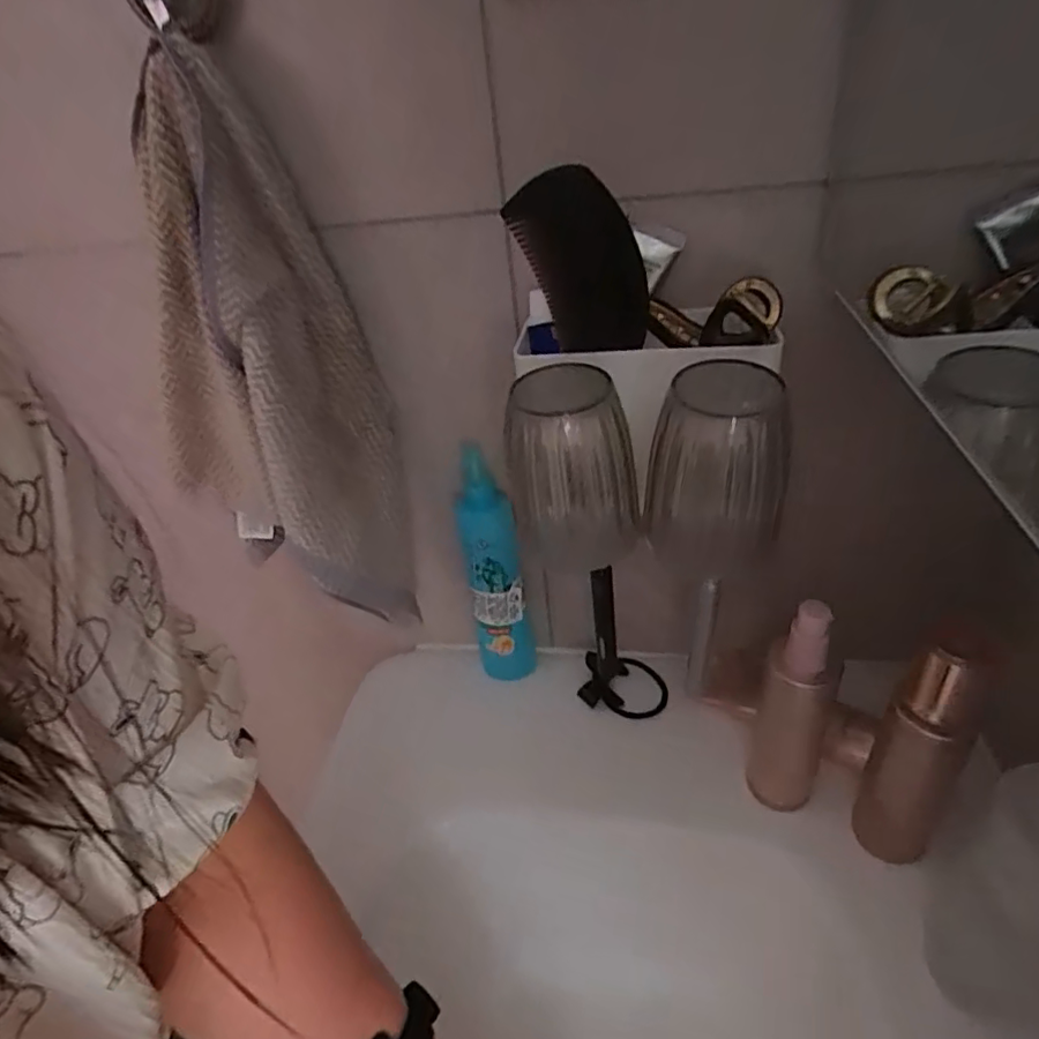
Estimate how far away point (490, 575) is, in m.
0.488
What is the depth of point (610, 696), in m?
0.521
